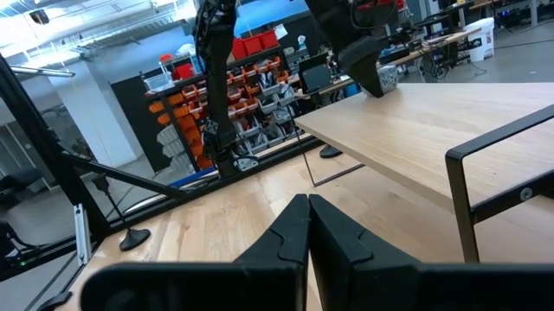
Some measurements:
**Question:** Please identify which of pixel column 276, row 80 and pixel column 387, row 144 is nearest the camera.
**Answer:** pixel column 387, row 144

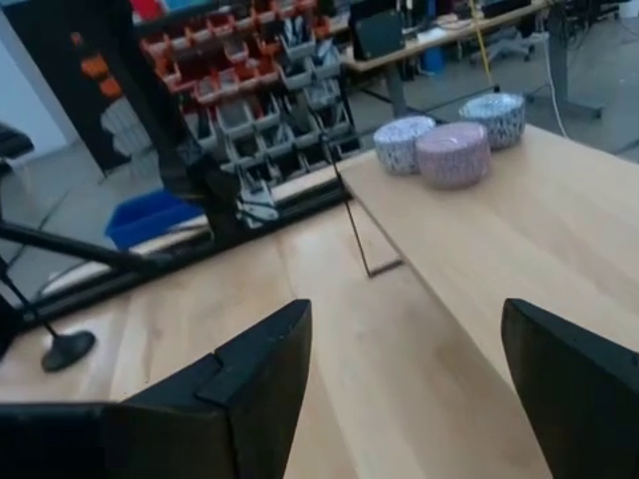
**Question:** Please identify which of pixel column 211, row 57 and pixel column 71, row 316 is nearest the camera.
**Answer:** pixel column 71, row 316

